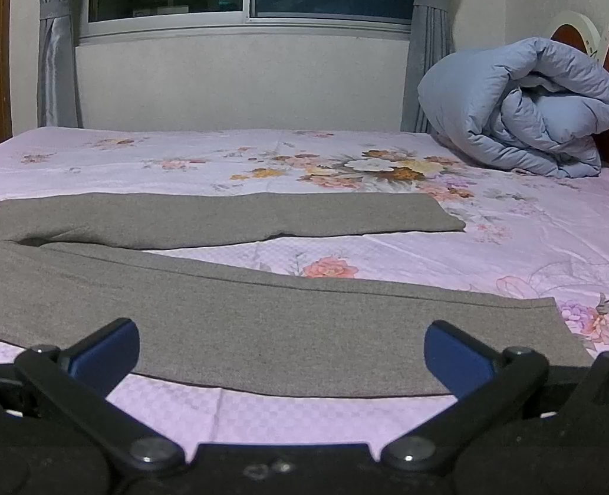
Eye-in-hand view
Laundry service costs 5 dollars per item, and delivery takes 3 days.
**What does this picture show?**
It shows a gripper in front of a floral-covered bed with a long grey garment spread on it and a bunched-up blue quilt.

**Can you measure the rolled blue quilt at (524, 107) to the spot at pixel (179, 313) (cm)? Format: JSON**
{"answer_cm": 92.7}

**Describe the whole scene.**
A bed with a pink floral sheet has what looks like a pair of grey trousers laid out on it, and a bundled light blue quilt sits at the right. Behind it are a pale wall, a window and grey curtains. Black gripper fingers with blue pads show at the bottom.

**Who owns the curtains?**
The photo can't tell that.

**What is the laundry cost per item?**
The laundry service costs 5 dollars per item.

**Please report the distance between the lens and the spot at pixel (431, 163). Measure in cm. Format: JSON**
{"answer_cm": 100.4}

